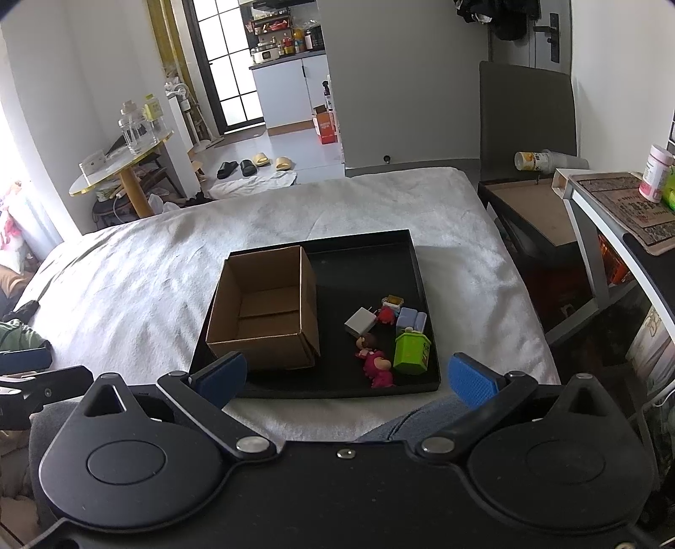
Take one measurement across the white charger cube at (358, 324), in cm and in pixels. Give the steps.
Real size: about 4.9 cm
Endpoints: (350, 333), (371, 312)
Size in the image = sqrt((371 - 350)^2 + (333 - 312)^2) = 30 px
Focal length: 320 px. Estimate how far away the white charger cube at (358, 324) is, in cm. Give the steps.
Distance from the camera = focal length * real size / size in the image = 320 * 4.9 / 30 = 52.3 cm
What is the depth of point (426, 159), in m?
1.73
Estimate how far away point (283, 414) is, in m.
0.42
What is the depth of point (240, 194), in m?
1.88
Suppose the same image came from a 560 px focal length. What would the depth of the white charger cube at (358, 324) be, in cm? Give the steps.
Distance from the camera = focal length * real size / size in the image = 560 * 4.9 / 30 = 91.5 cm
